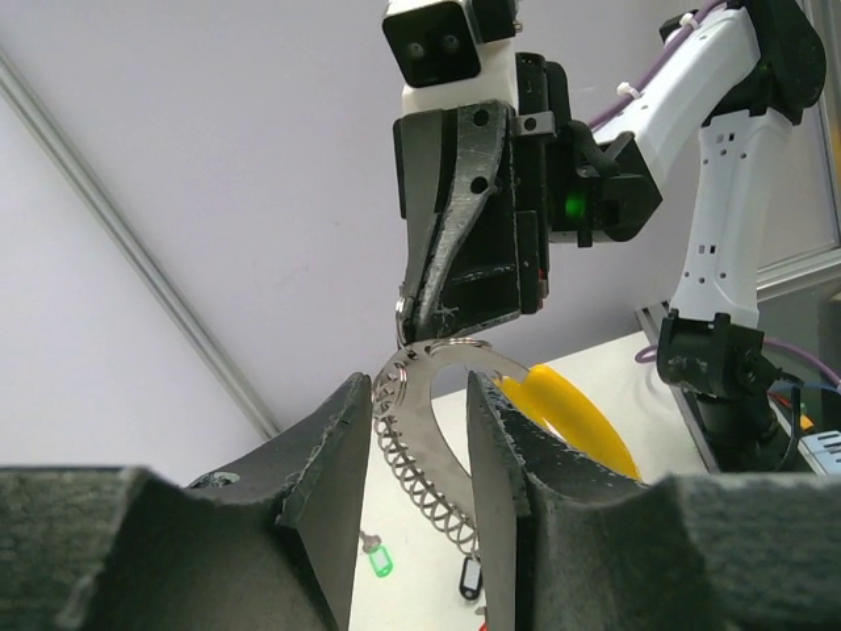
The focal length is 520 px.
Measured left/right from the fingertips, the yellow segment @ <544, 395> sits 4.2cm to the right.
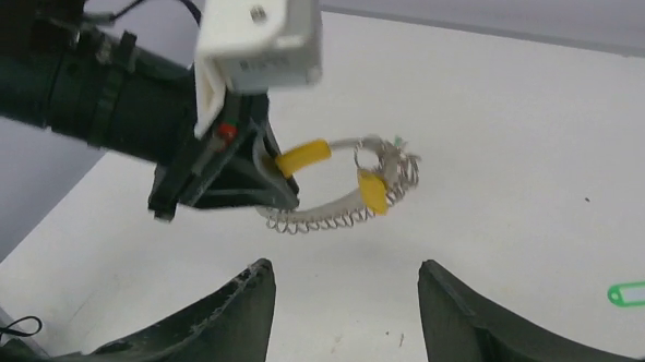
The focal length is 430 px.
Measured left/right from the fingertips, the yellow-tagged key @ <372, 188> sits 1.6cm to the right.
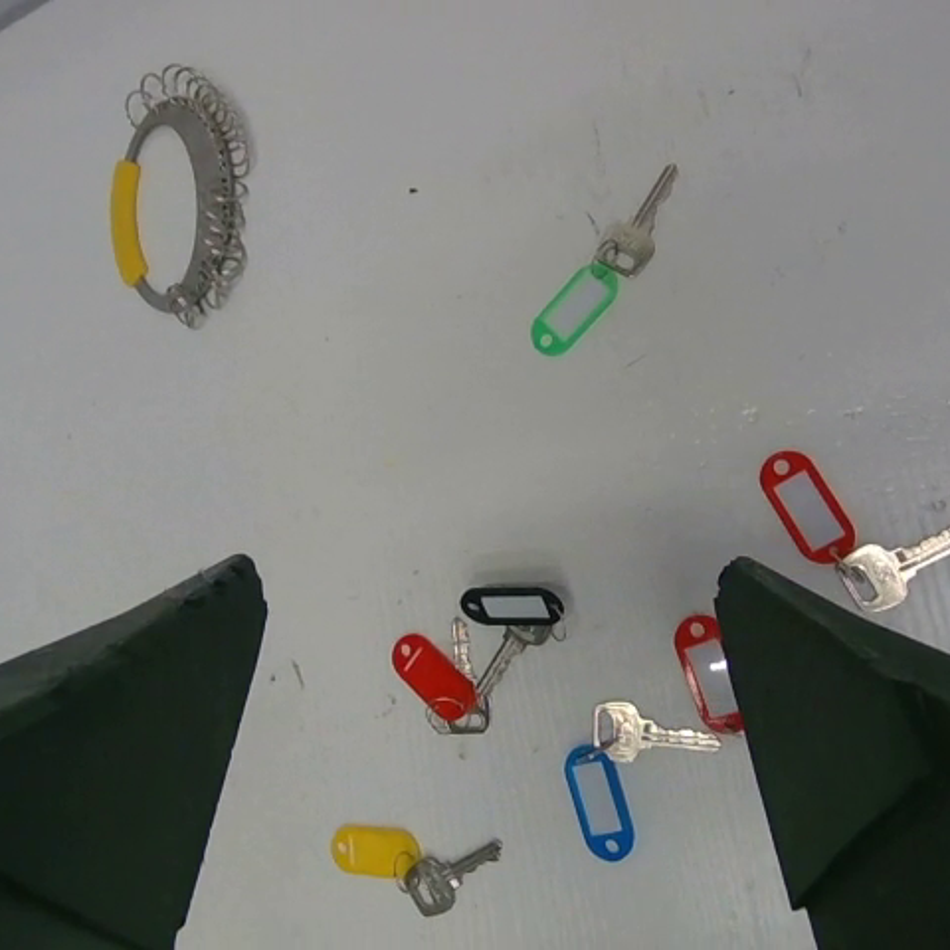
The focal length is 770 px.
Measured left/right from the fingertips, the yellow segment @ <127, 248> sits 22.6cm to the left.
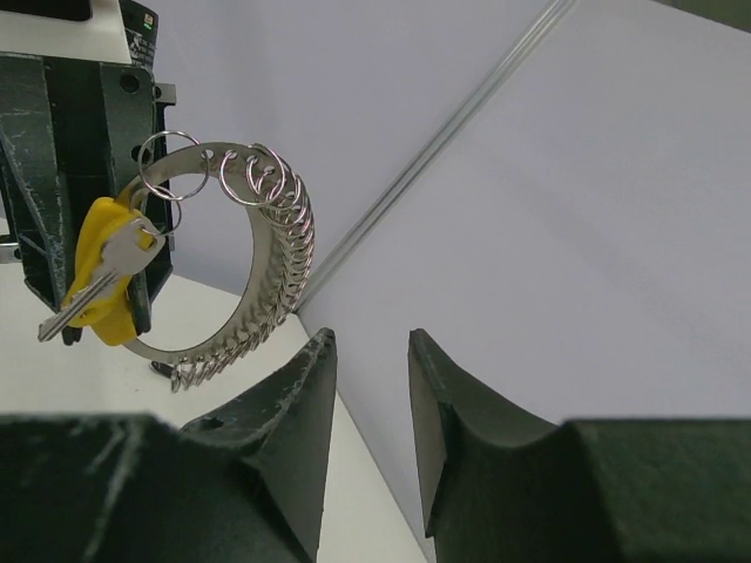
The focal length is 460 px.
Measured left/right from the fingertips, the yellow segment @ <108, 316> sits 10.0cm to the left.
